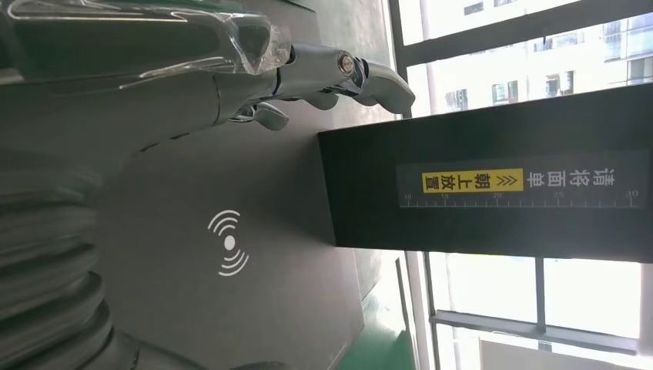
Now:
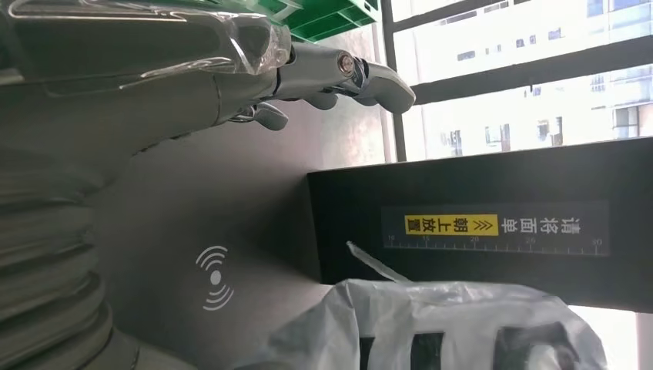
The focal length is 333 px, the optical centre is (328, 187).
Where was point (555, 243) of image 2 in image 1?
[585, 197]
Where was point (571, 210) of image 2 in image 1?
[603, 160]
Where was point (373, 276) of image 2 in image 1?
[391, 237]
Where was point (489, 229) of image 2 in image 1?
[513, 184]
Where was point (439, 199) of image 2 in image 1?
[459, 154]
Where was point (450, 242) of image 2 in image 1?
[471, 199]
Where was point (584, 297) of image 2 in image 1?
[617, 255]
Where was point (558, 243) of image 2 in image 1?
[588, 196]
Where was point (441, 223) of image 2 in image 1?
[461, 180]
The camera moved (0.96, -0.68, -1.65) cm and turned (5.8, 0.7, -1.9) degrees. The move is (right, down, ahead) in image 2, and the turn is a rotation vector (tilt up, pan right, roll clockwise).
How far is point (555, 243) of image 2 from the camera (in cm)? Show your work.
Same point in image 1: (585, 197)
Lens distortion: small
Corrected for the turn = (585, 197) rotated by (-5.8, -0.7, 1.9) degrees = (580, 239)
Parallax in x = 580 - 555 = 25 px
Pixels from centre = 580 - 328 = 252 px
Depth = (focal length × move right - pixels from centre × move ahead) / parallax = (333 × 0.96 - 252 × (-1.65)) / 25 = (319.68 - (-415.8)) / 25 = 735.48 / 25 = 29.4 cm
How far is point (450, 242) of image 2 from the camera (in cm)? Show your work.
Same point in image 1: (471, 199)
Lens distortion: small
Corrected for the turn = (471, 199) rotated by (-5.8, -0.7, 1.9) degrees = (467, 238)
Parallax in x = 467 - 450 = 17 px
Pixels from centre = 467 - 328 = 139 px
Depth = (focal length × move right - pixels from centre × move ahead) / parallax = (333 × 0.96 - 139 × (-1.65)) / 17 = (319.68 - (-229.35)) / 17 = 549.03 / 17 = 32.3 cm
